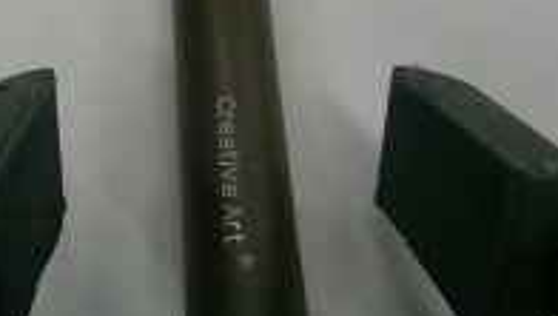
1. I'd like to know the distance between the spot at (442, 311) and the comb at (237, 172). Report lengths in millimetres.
43
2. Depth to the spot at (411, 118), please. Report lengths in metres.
0.089
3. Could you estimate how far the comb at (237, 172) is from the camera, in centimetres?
9.6
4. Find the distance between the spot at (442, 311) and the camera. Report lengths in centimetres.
11.1
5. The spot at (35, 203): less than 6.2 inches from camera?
Yes
